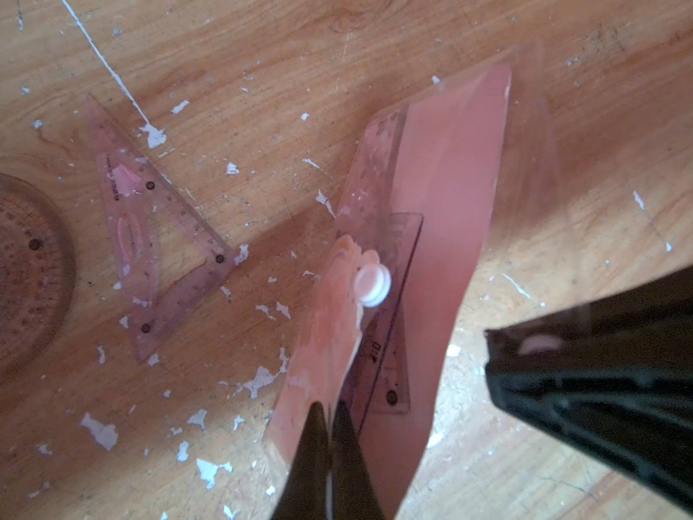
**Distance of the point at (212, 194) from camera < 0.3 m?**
Yes

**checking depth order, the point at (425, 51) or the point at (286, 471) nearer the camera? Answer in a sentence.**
The point at (286, 471) is nearer the lens.

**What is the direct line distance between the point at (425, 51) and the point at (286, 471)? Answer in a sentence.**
It's about 0.238 m.

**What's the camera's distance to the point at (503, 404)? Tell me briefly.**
0.090 m, roughly.

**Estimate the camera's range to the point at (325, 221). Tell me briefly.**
About 0.162 m.

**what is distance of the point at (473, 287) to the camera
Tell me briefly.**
0.175 m, roughly.

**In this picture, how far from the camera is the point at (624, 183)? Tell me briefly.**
0.201 m from the camera.

